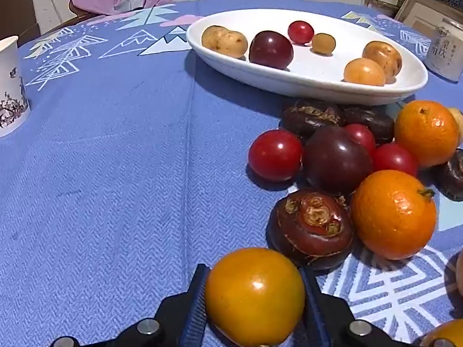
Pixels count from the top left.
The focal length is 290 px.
Question: With depth measured from the camera, does `depth(the cherry tomato at <274, 158>) < depth(the smooth orange fruit at <253, 288>)` hold?
[A] yes
[B] no
Answer: B

Question: When painting this scene from back to front, would the smooth orange fruit at <253, 288> be painted before the cherry tomato at <274, 158>?
[A] no
[B] yes
Answer: A

